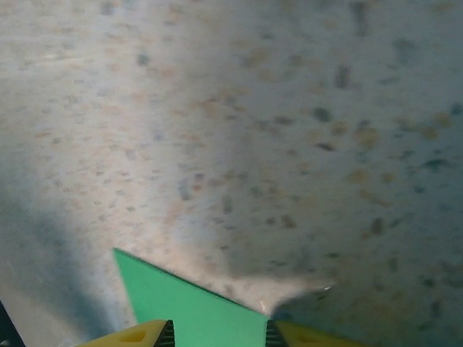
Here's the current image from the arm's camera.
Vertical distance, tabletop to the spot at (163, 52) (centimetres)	0.0
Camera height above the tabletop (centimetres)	5.6
